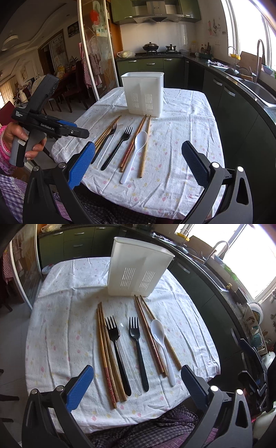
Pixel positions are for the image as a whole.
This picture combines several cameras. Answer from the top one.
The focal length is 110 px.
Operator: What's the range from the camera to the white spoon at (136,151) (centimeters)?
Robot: Somewhere near 28.5 centimeters.
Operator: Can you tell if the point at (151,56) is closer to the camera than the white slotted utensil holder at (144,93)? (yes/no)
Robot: No
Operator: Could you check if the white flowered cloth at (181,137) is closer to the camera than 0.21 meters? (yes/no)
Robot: No
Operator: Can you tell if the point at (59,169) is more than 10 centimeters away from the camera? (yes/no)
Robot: No
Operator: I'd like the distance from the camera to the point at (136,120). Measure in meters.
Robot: 0.399 meters or so.
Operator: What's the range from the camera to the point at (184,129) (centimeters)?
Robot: The depth is 32.8 centimeters.
